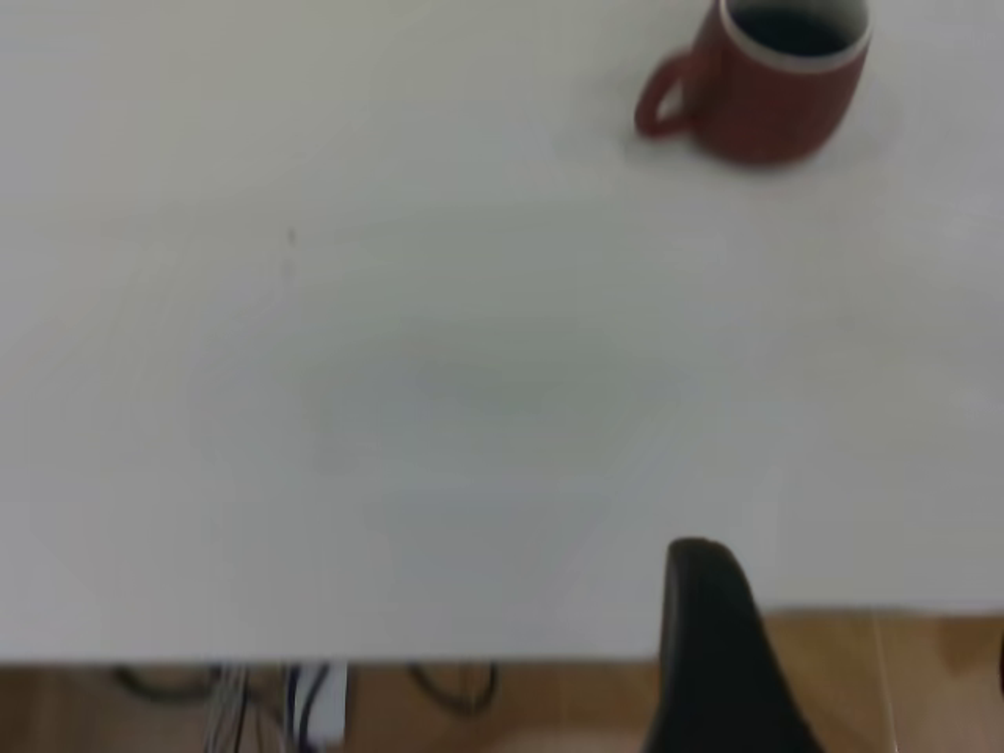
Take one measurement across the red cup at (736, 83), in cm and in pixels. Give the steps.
Actual size ≈ 10.7 cm
Edges: (648, 83), (858, 83)
Size in the image = 858 - 648 = 210 px
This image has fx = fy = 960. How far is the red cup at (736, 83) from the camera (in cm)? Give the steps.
Depth = focal length · actual size / size in the image = 960 · 10.7 / 210 = 48.9 cm
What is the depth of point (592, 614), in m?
0.45
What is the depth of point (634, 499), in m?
0.47
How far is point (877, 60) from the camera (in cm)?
57.2
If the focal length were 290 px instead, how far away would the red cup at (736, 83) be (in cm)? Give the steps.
Depth = focal length · actual size / size in the image = 290 · 10.7 / 210 = 14.8 cm
